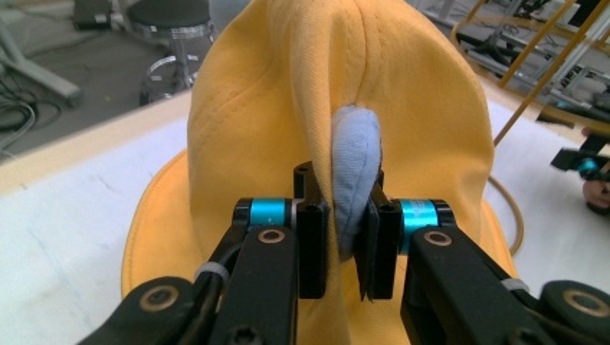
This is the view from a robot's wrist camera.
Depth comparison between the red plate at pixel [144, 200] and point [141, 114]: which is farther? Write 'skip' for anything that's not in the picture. skip
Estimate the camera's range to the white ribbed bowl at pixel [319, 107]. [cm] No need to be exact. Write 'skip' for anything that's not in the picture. skip
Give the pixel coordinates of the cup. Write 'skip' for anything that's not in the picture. skip
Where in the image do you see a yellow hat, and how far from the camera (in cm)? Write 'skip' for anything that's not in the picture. [432, 130], 14 cm
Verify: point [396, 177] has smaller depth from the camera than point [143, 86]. Yes.
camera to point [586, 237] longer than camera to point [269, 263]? Yes.
